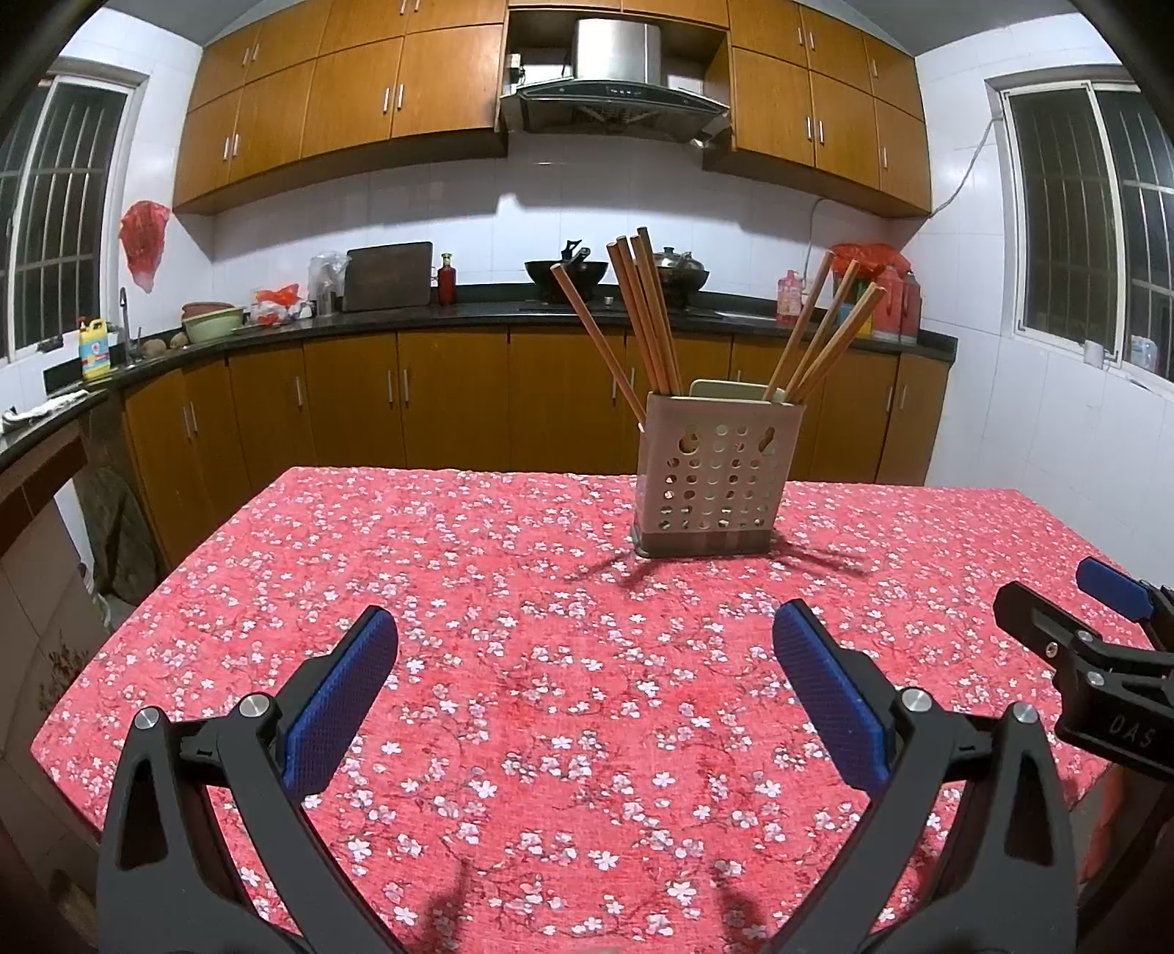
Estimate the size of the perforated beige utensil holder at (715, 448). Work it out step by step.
Physical size ≈ 15.4 cm
Opposite edges: (710, 554), (725, 381)
Size in pixels = √((725 − 710)² + (554 − 381)²) = 174 px
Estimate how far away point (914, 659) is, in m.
0.250
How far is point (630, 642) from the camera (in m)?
0.288
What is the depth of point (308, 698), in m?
0.068
